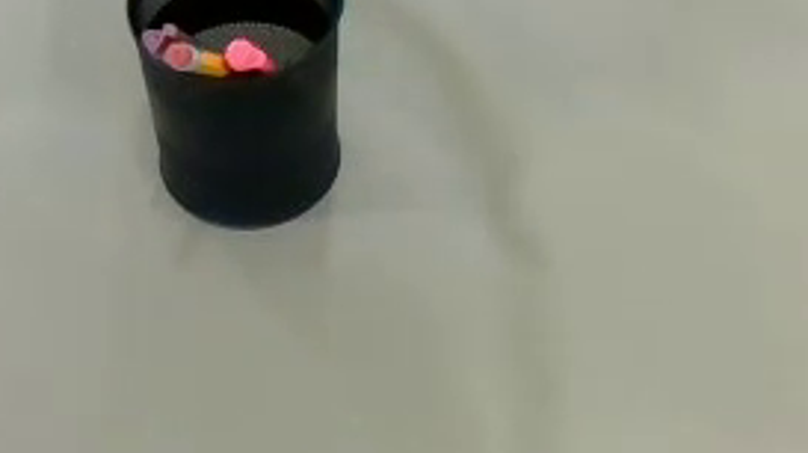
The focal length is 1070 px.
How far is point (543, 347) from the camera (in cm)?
43.2
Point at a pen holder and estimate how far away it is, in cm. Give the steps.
Pixel: (247, 140)
Edge pixels: (146, 76), (335, 76)
Size in pixels = 335 - 146 = 189 px
Real size: about 7.2 cm
Depth = focal length * real size / size in pixels = 1070 * 7.2 / 189 = 40.8 cm
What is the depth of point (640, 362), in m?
0.43
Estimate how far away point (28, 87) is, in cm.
50.6
